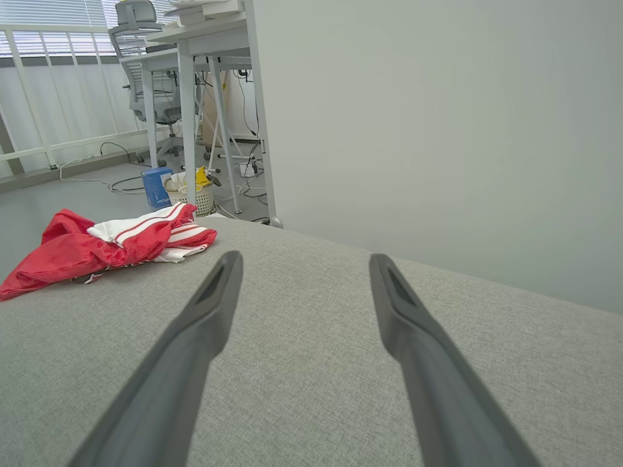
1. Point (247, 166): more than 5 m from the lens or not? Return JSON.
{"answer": false}
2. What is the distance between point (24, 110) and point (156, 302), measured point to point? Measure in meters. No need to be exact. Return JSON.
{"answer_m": 2.9}
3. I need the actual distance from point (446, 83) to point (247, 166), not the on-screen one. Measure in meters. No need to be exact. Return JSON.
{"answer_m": 1.9}
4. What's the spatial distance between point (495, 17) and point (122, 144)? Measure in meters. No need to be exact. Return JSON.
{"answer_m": 3.2}
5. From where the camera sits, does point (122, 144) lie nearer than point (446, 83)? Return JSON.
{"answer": false}
